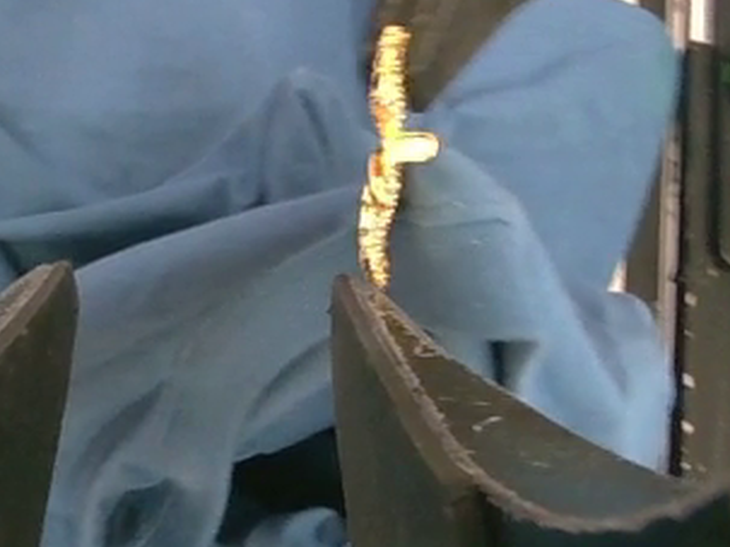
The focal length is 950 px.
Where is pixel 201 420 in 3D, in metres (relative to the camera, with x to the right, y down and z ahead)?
(-0.042, 0.037, 0.242)

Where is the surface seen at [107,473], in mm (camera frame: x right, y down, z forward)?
(-69, 54, 252)

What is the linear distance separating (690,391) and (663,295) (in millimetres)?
45

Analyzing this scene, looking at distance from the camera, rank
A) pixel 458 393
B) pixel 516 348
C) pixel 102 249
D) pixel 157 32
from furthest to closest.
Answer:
pixel 157 32 > pixel 102 249 > pixel 516 348 > pixel 458 393

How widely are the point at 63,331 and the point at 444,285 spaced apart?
2.45 inches

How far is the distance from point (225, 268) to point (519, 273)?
96 mm

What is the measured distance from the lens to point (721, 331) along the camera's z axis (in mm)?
460

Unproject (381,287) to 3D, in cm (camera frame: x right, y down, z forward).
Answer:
(0.2, 0.2, 14.9)

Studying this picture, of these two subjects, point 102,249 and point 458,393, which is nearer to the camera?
point 458,393

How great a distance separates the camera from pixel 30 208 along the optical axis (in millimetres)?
345

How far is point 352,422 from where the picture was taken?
12.2 cm

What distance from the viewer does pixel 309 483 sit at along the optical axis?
0.289 m

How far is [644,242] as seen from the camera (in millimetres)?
465

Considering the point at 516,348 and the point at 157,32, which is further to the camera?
the point at 157,32

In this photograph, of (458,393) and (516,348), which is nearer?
(458,393)

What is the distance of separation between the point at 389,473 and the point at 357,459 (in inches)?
0.87

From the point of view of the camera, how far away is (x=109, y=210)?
358 millimetres

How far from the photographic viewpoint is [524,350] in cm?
17.1

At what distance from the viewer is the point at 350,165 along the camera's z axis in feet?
0.945

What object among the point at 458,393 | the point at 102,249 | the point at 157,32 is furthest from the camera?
the point at 157,32

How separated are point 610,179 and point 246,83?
0.578 feet

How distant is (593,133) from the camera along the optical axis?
1.488ft
